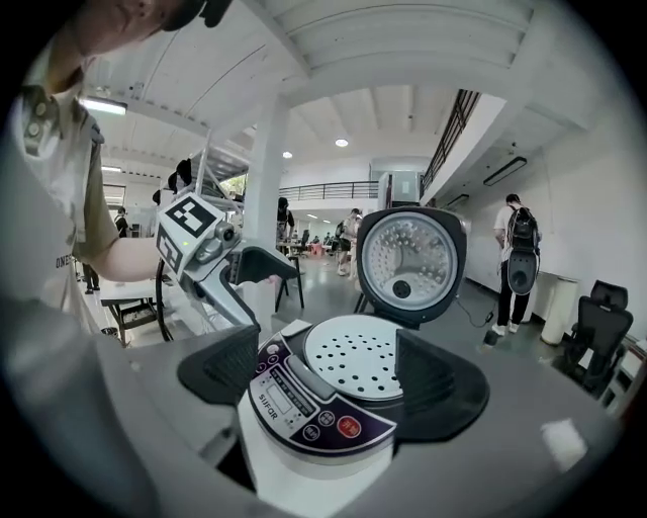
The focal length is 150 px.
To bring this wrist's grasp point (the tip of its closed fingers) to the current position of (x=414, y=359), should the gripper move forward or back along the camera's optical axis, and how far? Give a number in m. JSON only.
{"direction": "back", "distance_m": 0.044}

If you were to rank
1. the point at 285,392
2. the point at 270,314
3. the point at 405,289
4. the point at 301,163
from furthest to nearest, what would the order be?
the point at 301,163 > the point at 270,314 > the point at 405,289 > the point at 285,392

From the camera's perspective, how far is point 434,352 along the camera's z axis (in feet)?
0.174

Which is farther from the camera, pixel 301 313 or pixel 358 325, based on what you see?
pixel 301 313

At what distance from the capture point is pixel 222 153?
3.346ft

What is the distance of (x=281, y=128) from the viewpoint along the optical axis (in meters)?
1.247

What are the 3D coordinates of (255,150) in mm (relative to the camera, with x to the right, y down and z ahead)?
(-694, -994, 1195)

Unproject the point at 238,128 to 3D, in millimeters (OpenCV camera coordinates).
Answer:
(-1220, -1703, 1523)

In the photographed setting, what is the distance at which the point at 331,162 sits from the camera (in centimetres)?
650.8

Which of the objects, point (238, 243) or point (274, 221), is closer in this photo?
point (238, 243)

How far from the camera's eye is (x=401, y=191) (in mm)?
5955

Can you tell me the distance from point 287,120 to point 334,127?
5.521m

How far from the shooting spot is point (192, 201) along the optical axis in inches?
6.12

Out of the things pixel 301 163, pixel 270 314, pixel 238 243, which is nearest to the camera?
pixel 238 243

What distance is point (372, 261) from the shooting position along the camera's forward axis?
39.6 centimetres

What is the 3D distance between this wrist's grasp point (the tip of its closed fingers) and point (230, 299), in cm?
11.5

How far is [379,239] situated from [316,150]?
805.8cm

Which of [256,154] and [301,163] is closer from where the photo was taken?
[256,154]

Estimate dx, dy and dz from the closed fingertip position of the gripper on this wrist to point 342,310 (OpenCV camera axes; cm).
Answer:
(18.6, 65.8, 177.7)

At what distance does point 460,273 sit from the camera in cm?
23.9

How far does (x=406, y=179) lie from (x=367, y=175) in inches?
69.17

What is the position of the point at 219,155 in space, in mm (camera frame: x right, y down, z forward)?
(-968, -889, 1041)

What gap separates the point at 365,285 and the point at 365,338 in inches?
5.41

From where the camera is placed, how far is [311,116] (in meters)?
4.562

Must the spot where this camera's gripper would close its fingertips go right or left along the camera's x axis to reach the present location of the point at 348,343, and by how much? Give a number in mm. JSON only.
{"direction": "right", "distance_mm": 52}

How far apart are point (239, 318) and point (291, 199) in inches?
310.83

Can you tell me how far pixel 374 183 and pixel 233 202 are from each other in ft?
20.648
